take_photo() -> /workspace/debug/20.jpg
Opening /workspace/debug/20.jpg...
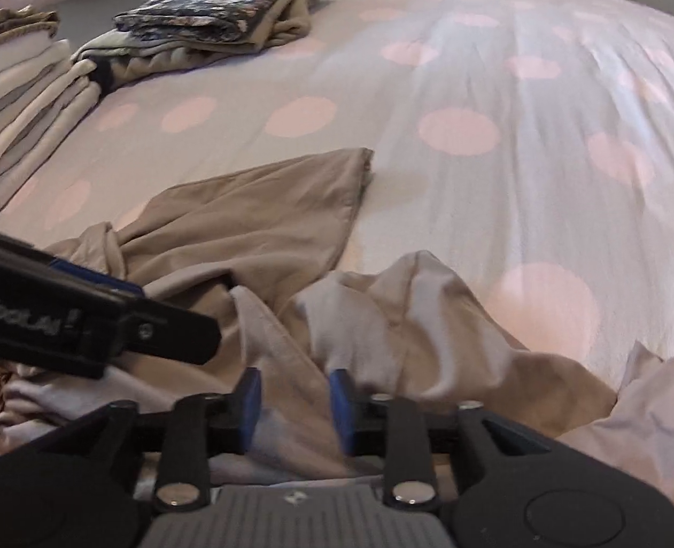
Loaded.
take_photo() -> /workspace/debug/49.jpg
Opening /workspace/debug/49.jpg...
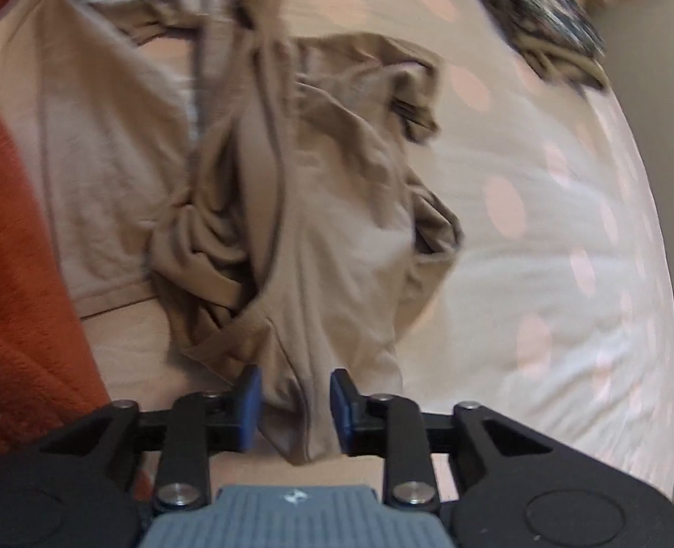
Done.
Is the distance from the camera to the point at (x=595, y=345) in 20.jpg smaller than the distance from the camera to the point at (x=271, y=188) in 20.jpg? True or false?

true

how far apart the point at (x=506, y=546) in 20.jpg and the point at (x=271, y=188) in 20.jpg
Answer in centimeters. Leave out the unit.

26.9

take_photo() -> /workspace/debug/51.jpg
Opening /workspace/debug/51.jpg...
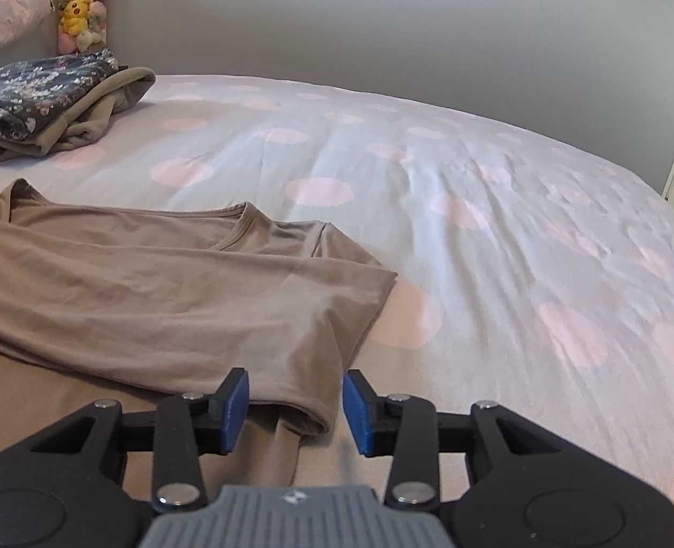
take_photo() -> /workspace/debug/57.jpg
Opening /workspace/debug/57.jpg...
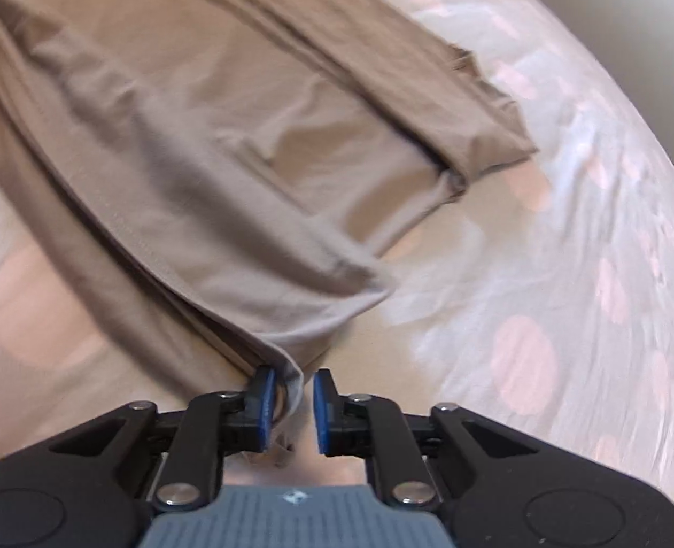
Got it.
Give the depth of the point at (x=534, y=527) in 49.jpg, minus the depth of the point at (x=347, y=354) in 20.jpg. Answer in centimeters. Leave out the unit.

-11.1

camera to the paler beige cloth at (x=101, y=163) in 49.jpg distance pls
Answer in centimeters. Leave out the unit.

21.3

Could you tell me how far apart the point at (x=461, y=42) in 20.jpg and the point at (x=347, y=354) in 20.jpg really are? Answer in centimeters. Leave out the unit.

46.4

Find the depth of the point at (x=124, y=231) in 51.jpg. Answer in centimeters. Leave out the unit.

29.3

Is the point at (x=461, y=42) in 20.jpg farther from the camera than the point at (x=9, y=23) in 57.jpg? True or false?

true

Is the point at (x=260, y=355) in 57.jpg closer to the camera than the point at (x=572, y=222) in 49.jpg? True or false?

true

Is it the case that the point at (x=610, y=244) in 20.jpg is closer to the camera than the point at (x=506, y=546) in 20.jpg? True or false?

false

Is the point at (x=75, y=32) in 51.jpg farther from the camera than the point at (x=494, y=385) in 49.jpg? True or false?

true

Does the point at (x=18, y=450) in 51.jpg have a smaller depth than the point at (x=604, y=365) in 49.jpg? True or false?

true

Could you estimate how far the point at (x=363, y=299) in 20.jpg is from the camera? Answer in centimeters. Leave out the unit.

16.7

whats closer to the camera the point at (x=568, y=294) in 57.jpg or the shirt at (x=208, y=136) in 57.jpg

shirt at (x=208, y=136) in 57.jpg

